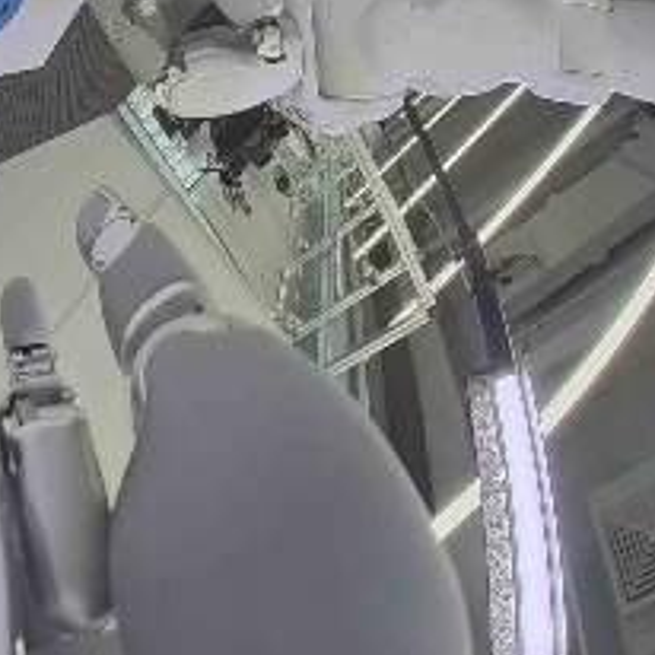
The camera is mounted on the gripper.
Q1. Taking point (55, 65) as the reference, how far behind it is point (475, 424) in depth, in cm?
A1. 33.1 centimetres

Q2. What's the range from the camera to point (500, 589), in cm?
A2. 56.6 centimetres

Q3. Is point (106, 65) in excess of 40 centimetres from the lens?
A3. yes

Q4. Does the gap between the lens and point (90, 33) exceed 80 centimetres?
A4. no

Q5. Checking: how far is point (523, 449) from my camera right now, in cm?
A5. 65.0 centimetres

